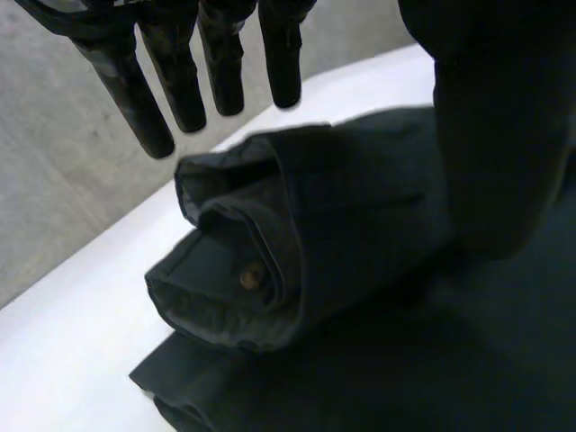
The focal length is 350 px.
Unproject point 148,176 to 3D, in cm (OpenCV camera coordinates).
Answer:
(-28.6, -8.6, 71.6)

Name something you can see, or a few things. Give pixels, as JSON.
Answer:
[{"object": "shorts", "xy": [360, 207]}]

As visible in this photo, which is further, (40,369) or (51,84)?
(51,84)

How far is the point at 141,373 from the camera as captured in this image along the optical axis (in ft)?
0.870

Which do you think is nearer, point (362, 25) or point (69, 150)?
point (69, 150)

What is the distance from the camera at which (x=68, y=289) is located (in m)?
0.502

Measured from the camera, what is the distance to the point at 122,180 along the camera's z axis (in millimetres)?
684

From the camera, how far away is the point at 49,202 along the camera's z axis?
1.997 ft

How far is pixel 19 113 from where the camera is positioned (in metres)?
0.572

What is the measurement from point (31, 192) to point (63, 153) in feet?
0.273

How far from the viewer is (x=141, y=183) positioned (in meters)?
0.709

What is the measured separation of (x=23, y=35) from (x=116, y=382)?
59.2 cm

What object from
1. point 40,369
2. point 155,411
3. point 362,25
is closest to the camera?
point 155,411

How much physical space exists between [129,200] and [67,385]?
44.3cm

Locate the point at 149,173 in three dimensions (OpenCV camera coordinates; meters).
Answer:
(-0.283, -0.093, 0.717)

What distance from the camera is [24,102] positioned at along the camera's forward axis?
57.5 cm

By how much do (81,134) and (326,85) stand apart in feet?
1.665

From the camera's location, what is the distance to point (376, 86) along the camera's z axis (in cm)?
60.2
